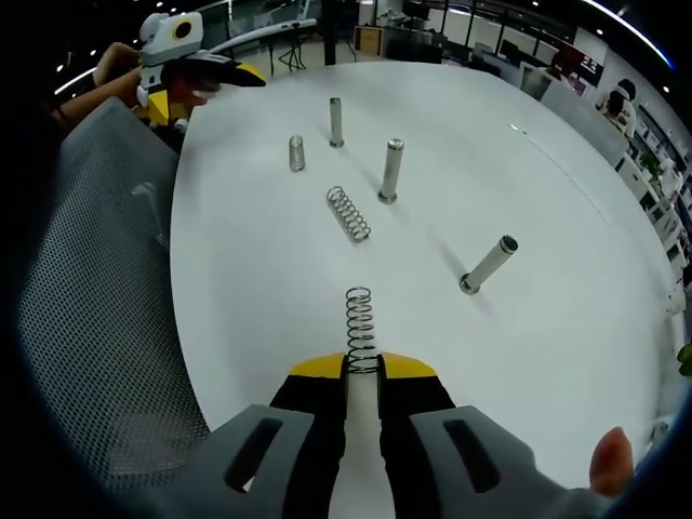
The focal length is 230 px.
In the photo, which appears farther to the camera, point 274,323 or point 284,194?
point 284,194

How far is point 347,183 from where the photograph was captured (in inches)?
8.10

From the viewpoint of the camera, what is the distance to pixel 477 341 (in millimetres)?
133

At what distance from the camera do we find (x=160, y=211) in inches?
8.41

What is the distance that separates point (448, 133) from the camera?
0.887 feet

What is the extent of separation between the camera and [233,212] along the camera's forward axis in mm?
188

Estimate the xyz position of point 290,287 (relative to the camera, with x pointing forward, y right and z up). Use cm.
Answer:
(15.3, -4.4, -2.0)

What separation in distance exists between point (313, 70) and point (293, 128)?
37.1cm

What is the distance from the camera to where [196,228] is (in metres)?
0.179

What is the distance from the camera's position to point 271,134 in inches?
10.21

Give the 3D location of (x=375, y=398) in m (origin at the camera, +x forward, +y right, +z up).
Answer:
(0.117, 0.012, -0.083)

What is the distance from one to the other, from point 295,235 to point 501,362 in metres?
0.181

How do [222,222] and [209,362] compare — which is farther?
[222,222]

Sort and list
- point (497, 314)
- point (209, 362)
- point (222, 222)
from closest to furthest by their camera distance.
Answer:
point (209, 362) < point (497, 314) < point (222, 222)

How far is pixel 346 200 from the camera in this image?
0.189 meters

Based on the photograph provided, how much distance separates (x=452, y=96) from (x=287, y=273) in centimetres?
48.8

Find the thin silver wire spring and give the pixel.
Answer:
(359,322)

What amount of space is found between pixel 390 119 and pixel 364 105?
0.063m
